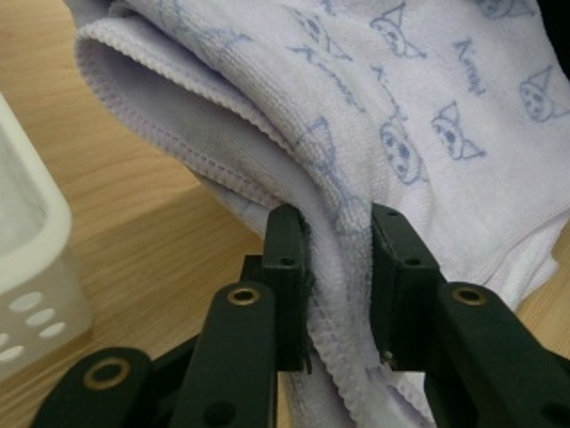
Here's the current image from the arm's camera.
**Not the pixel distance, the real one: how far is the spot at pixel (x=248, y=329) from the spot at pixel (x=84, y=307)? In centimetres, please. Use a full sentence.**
A straight line from the spot at pixel (x=248, y=329) to the spot at pixel (x=84, y=307) would be 12.1 cm long.

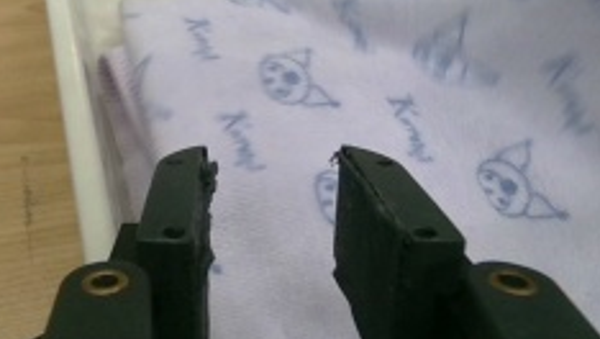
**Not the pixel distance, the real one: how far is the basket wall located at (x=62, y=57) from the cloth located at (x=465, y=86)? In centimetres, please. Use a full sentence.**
A straight line from the basket wall located at (x=62, y=57) to the cloth located at (x=465, y=86) would be 14.7 cm long.

